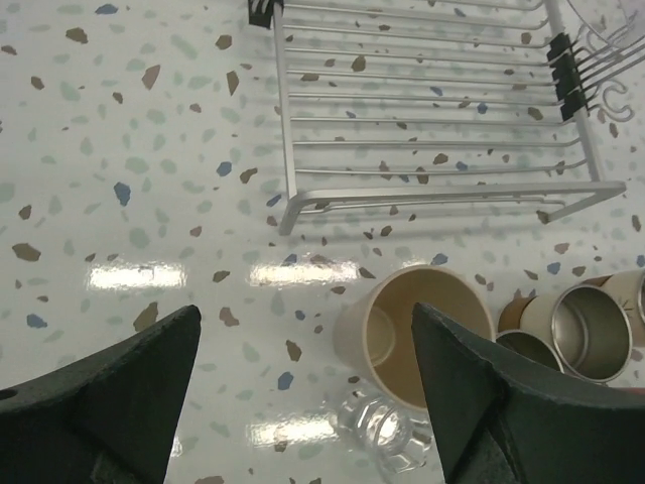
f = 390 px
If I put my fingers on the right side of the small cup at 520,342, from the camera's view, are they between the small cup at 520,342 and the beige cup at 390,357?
No.

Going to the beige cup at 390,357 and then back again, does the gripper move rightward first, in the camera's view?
Yes.

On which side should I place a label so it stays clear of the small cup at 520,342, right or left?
Left.

